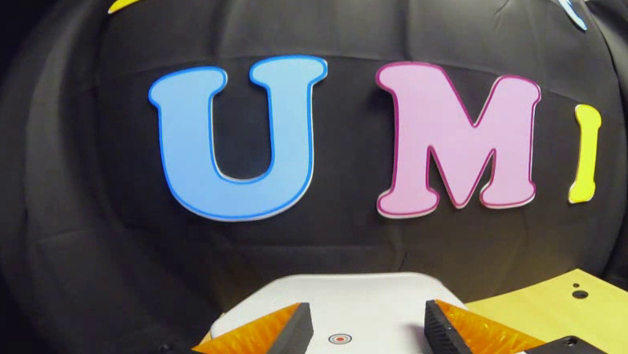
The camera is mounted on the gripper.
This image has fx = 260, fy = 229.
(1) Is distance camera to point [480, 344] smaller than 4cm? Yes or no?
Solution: no
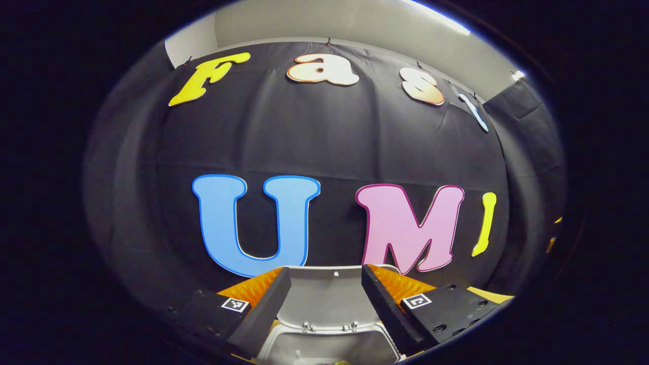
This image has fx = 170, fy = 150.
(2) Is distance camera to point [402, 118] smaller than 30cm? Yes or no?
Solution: no
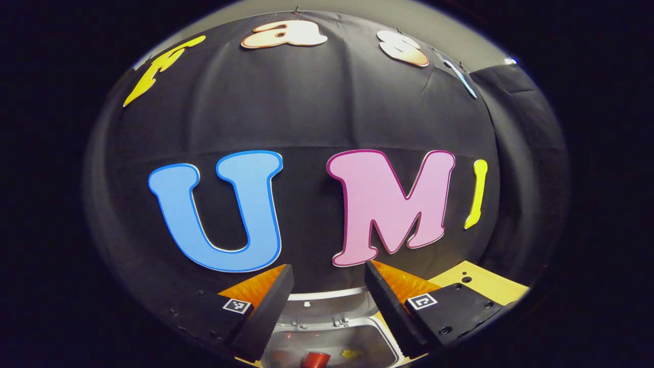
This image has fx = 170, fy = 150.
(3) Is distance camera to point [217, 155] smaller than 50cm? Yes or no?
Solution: yes
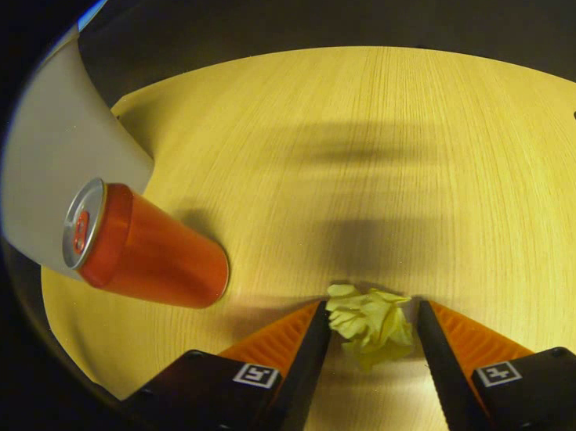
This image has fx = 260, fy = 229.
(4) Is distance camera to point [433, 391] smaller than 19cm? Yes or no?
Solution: yes
